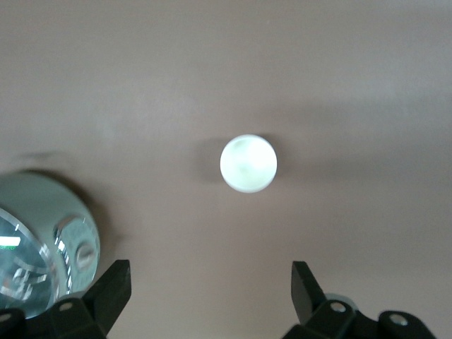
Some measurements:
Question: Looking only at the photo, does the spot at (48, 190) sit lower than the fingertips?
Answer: no

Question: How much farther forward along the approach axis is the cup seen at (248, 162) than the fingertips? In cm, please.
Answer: approx. 22.4 cm

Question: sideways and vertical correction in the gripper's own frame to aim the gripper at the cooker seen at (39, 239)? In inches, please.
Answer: left 9.3 in, down 1.6 in

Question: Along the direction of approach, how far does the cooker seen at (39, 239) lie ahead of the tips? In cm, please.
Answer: approx. 18.5 cm

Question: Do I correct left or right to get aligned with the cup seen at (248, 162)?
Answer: right

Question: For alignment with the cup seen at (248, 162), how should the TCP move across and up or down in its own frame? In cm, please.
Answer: right 3.9 cm, up 5.6 cm

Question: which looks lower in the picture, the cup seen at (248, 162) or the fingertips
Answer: the fingertips

